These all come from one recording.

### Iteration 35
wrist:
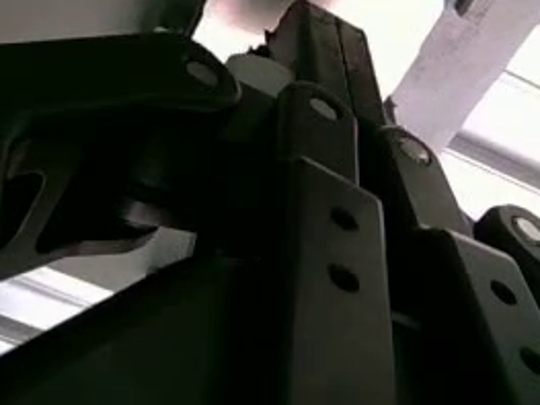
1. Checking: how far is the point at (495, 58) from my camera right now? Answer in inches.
7.1
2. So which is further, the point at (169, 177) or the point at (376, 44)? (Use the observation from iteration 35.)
point at (376, 44)

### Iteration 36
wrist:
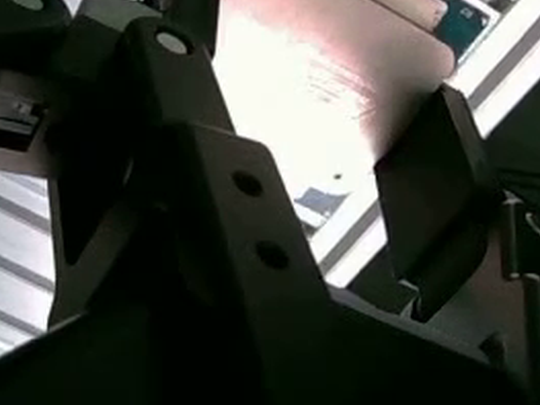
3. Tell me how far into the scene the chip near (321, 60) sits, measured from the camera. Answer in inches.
5.6
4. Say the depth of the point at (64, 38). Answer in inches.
4.1
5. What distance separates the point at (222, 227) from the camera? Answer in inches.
3.1
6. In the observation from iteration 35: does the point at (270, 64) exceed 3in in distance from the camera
Yes
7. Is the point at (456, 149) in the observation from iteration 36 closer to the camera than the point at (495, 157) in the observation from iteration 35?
Yes
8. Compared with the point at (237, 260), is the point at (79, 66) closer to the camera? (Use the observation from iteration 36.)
No
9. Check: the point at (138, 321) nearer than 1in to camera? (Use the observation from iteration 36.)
No
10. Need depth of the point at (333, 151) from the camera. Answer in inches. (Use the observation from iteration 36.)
6.1
